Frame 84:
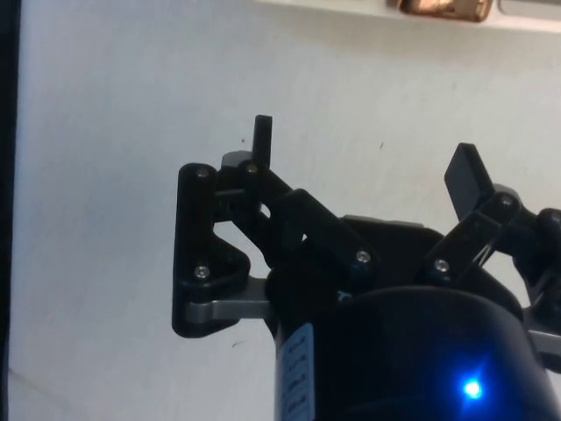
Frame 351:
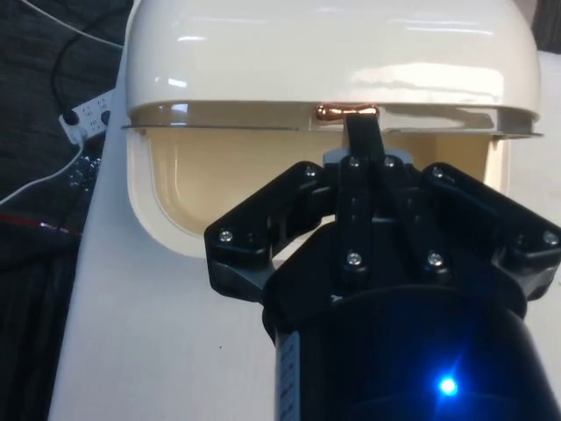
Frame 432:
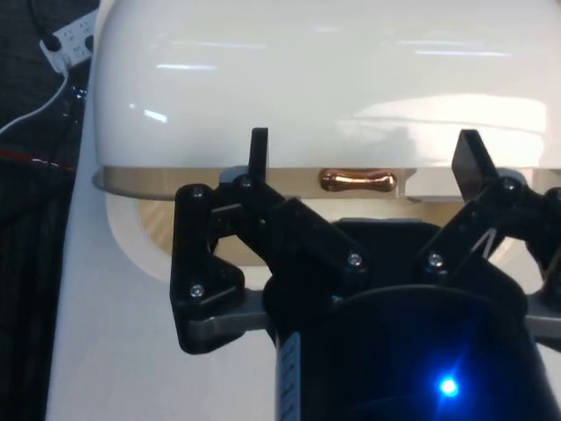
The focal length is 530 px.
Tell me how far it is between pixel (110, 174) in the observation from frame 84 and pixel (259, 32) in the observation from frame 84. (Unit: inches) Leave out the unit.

6.8

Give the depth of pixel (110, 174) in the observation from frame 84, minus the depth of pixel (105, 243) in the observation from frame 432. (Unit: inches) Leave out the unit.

-4.8

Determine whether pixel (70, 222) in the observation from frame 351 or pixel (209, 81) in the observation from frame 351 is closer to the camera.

pixel (209, 81) in the observation from frame 351

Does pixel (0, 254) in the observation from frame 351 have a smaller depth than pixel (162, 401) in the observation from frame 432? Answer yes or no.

no

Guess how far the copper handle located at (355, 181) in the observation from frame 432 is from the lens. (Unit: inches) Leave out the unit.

11.6

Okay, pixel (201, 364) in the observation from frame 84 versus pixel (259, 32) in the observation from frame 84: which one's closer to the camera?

pixel (259, 32) in the observation from frame 84

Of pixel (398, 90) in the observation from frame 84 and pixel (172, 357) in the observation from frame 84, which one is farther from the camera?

pixel (172, 357) in the observation from frame 84

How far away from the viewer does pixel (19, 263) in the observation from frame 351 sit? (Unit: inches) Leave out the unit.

39.8

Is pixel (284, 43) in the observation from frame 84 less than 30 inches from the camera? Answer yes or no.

yes

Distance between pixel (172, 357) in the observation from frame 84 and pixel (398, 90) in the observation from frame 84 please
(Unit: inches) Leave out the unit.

13.6

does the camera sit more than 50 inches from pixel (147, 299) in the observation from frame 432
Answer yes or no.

no

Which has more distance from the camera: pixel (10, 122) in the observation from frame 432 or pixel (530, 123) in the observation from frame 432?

pixel (10, 122) in the observation from frame 432

